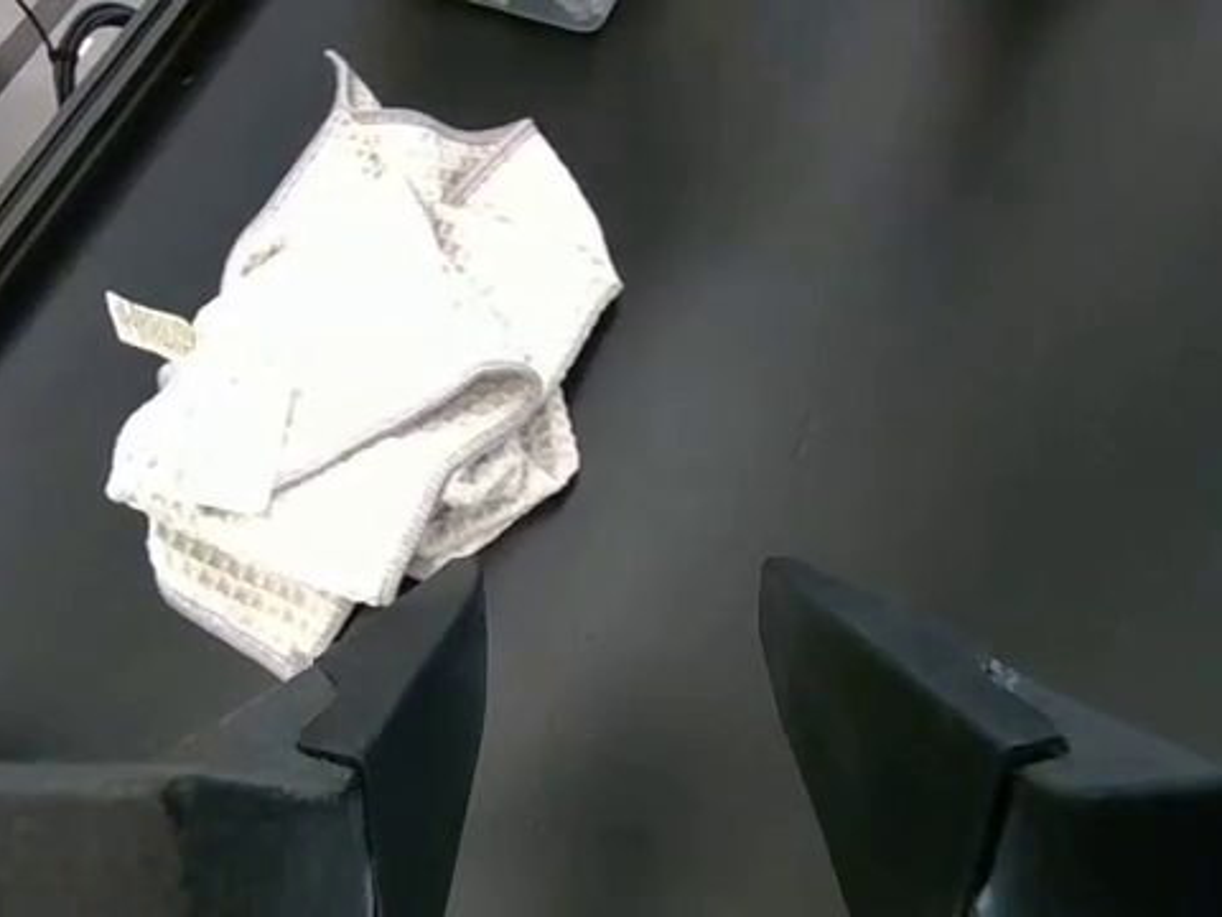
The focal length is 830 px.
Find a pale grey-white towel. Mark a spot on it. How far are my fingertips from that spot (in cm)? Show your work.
Where the fingertips would meet: pixel (628, 612), depth ~ 11.0 cm
Pale grey-white towel: pixel (367, 383), depth ~ 27.5 cm
Forward = object depth - fingertip depth = 27.5 - 11.0 = 16.5 cm
Right of the fingertips ~ -7.1 cm
Down from the fingertips ~ -4.7 cm
Total distance = sqrt(forward**2 + right**2 + down**2) = sqrt(16.5**2 + (-7.1)**2 + (-4.7)**2) = 18.6 cm
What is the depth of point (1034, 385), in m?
0.310
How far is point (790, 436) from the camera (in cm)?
30.8
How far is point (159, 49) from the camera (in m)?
0.377
